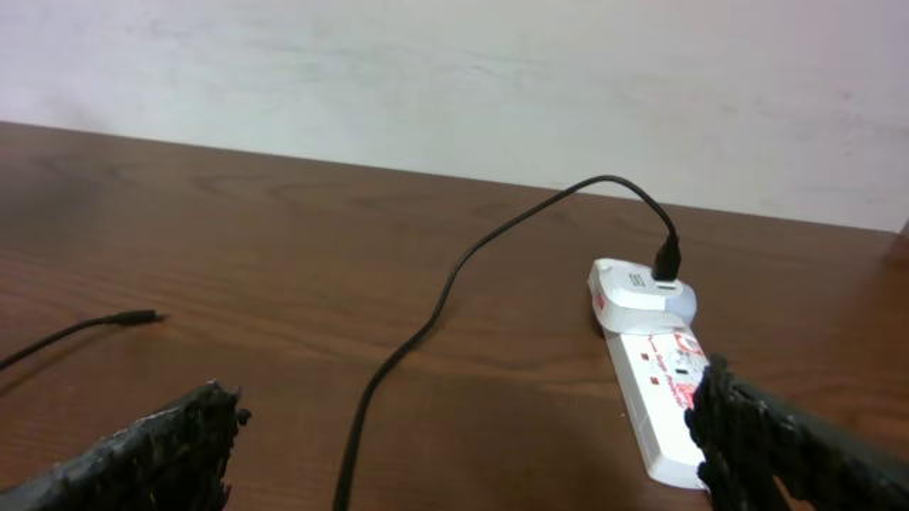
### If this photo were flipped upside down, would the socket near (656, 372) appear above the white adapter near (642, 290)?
yes

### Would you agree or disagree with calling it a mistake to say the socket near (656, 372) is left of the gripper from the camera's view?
agree

